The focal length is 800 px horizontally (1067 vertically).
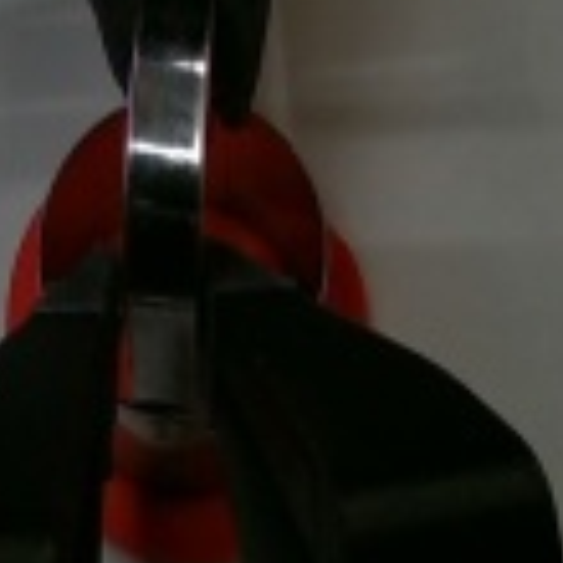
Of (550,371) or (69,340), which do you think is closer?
(69,340)

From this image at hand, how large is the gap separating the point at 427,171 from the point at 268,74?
1.66 inches

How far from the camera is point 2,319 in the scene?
0.552ft

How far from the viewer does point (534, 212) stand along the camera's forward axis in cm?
19.2

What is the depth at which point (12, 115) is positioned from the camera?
0.189 meters

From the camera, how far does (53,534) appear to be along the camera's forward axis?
2.83 inches

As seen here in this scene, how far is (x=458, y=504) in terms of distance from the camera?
79mm

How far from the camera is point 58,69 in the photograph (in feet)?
0.644

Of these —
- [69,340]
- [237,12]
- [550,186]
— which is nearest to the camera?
[69,340]

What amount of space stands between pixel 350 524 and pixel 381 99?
0.135 meters

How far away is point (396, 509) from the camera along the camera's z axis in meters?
0.077

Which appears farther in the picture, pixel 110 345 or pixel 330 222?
pixel 330 222

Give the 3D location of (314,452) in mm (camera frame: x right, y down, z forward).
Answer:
(3, 13, 85)

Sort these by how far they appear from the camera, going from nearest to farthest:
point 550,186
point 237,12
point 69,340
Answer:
point 69,340 → point 237,12 → point 550,186

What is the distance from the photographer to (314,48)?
20.5 cm

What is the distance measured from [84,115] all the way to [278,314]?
0.319 feet

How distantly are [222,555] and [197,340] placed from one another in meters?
0.043

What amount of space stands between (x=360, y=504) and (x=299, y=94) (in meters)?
0.132

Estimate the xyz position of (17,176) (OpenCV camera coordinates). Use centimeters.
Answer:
(-6.2, -1.8, 18.2)

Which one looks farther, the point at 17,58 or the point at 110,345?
the point at 17,58

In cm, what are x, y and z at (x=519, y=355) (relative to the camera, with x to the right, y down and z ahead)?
(4.8, 1.1, 17.7)

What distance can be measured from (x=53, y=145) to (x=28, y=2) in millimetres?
39

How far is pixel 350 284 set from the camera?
0.169m
